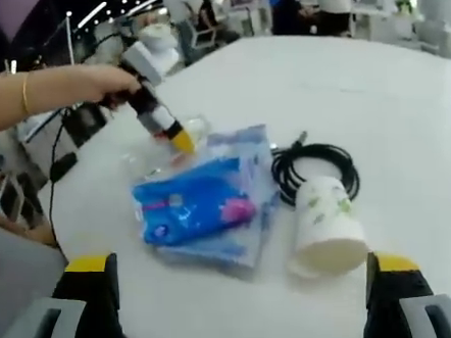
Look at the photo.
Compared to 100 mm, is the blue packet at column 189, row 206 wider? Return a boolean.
False
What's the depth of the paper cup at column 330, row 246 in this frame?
0.14 m.
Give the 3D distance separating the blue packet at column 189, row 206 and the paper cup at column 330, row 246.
0.15 m.
